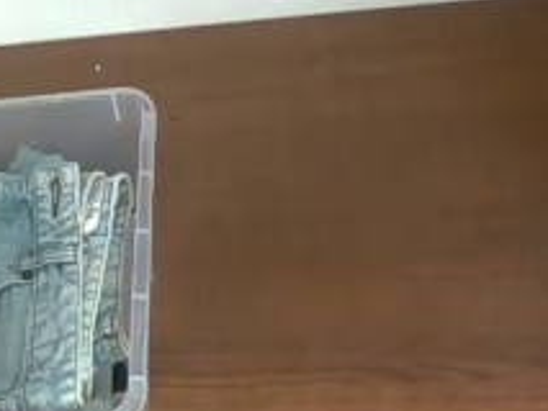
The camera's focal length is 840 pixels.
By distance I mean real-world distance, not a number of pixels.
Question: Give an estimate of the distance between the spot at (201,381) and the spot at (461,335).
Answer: I get 19.4 cm.

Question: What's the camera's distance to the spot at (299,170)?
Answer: Maybe 74.9 cm.

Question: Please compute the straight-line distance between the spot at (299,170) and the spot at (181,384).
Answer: That's roughly 22.9 cm.

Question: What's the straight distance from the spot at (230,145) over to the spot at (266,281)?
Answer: Roughly 15.4 cm in a straight line.

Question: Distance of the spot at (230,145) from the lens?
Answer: It's roughly 76.9 cm from the lens.

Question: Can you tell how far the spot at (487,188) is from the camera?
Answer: The camera is 73.2 cm from the spot at (487,188).

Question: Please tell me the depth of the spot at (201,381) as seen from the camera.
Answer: Its depth is about 61.7 cm.

